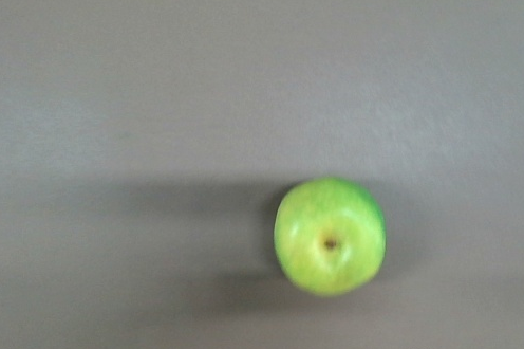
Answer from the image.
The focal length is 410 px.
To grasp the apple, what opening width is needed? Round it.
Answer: 0.08 m
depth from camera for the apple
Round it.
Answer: 0.27 m
